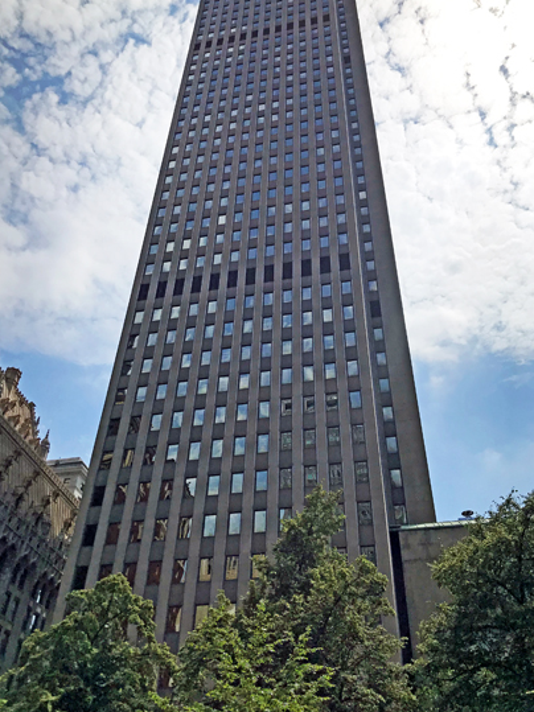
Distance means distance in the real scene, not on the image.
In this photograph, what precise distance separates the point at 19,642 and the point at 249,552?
36.6 m

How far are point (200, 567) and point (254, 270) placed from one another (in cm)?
3442

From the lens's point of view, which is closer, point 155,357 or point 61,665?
point 61,665

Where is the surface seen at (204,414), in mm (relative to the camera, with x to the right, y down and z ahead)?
(-6156, 5686, 59632)

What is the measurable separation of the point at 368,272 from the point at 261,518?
34.6 metres

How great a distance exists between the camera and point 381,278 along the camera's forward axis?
72.0 metres

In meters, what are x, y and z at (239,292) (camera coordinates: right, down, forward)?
(-3.07, -7.20, 68.76)

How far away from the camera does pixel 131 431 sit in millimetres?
60798

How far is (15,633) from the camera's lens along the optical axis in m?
68.7

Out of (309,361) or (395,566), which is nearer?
(395,566)

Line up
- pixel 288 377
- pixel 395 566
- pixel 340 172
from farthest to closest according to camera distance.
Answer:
pixel 340 172 > pixel 288 377 > pixel 395 566

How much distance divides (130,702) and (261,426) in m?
32.8

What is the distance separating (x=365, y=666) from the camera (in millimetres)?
24981

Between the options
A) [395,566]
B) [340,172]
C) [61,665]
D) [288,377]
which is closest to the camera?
[61,665]

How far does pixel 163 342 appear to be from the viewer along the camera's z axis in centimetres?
6707

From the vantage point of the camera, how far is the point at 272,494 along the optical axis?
52.4 m

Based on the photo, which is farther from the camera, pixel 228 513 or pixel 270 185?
pixel 270 185

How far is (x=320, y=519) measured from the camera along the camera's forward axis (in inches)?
1171

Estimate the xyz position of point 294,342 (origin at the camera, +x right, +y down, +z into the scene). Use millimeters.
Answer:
(2795, -1380, 62725)

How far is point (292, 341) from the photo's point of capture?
62942mm

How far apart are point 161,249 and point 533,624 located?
64261 mm

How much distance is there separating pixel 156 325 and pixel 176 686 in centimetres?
4665

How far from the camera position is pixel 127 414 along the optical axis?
6197 cm
